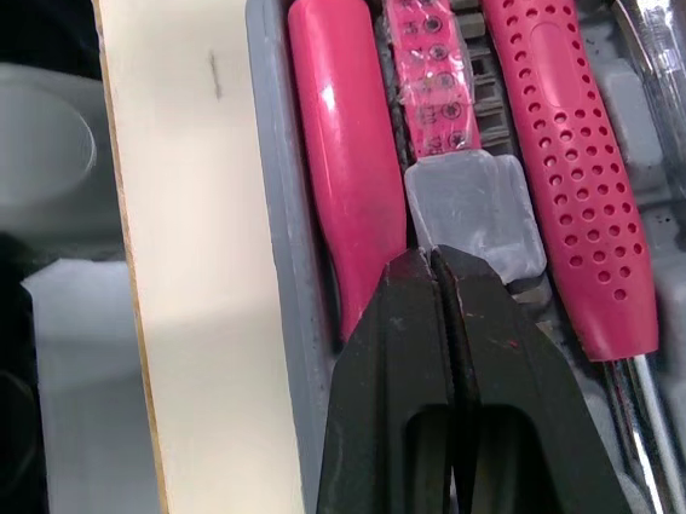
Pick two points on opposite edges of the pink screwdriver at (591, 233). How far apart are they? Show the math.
True span ≈ 2.1 cm
Opposite edges: (545, 246), (640, 221)
Span in pixels = √((640 - 545)² + (246 - 221)²) = 98 px
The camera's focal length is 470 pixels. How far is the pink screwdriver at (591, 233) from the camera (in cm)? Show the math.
Distance from the camera = focal length · true span / span in pixels = 470 · 2.1 / 98 = 10.1 cm
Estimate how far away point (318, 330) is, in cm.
10.2
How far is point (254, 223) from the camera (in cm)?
12.0
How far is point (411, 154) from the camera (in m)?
0.111
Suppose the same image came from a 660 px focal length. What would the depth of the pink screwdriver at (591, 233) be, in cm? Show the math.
Distance from the camera = focal length · true span / span in pixels = 660 · 2.1 / 98 = 14.1 cm
